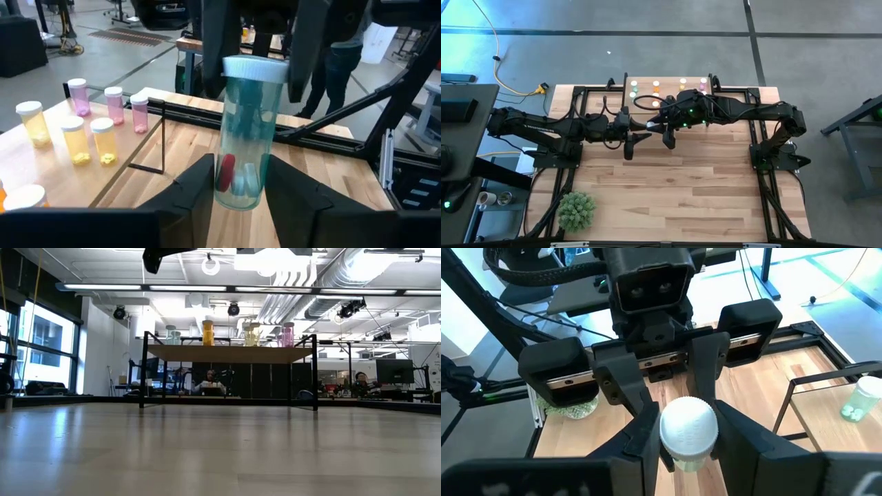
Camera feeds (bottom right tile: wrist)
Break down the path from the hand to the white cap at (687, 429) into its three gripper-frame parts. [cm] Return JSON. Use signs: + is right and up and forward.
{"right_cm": -0.1, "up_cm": 0.0, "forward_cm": -1.6}
